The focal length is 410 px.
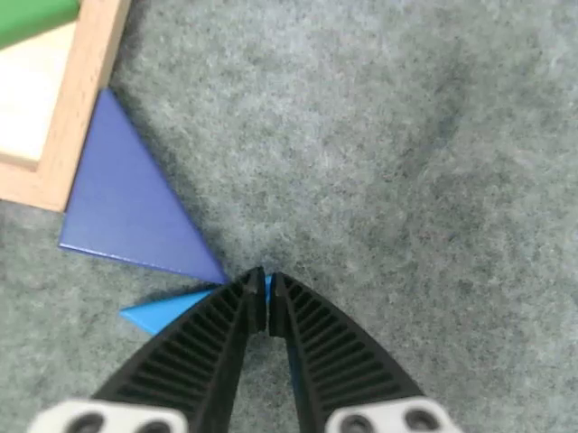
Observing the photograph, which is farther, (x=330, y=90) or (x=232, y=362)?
(x=330, y=90)

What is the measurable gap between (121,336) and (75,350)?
0.014 m

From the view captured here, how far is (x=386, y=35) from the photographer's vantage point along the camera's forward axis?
13.7 centimetres

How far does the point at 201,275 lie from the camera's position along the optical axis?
120mm

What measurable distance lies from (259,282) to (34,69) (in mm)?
91

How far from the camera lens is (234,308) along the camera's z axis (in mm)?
115

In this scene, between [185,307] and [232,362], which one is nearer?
[232,362]

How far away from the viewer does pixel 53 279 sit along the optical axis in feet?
0.404

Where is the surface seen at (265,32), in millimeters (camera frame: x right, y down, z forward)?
(-10, -59, 132)

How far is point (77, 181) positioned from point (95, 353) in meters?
0.053

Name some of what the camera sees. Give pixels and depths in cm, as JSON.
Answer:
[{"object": "smaller triangle", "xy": [167, 311], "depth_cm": 11.9}, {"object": "larger triangle", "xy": [127, 217], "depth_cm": 11.7}]

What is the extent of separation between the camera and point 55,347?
0.124 meters

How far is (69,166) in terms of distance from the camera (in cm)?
11.5

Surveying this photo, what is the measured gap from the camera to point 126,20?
125 mm

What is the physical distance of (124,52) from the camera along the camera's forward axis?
0.125m

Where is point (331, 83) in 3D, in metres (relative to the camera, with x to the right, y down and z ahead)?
(0.011, -0.044, 0.135)

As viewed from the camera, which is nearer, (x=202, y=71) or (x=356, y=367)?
(x=356, y=367)

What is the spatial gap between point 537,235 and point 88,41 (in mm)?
158
